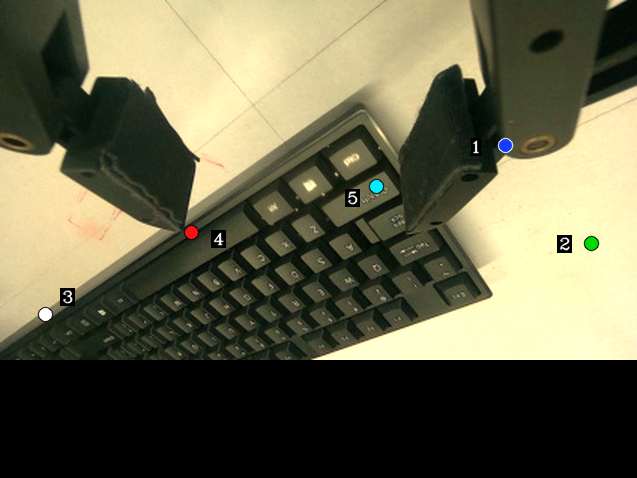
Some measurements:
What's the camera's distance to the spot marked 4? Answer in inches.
About 7.3 inches from the camera.

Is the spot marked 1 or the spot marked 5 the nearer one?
The spot marked 1 is closest.

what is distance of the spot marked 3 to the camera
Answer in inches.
Roughly 10.7 inches.

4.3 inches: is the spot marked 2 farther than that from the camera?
yep

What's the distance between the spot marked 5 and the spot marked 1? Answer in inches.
roughly 3.0 inches

